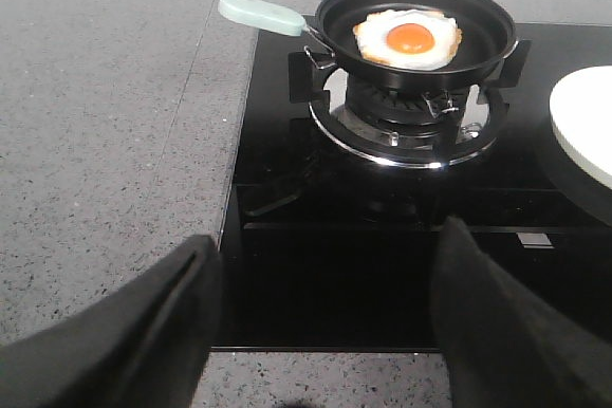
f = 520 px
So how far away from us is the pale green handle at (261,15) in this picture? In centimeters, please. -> 37.8 cm or so.
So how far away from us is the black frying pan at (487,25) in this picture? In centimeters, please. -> 45.7 cm or so.
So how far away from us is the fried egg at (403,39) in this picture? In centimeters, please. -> 42.9 cm or so.
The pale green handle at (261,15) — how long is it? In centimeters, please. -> I'd say 6.5 cm.
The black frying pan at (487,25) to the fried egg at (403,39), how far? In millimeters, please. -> Close to 84 mm.
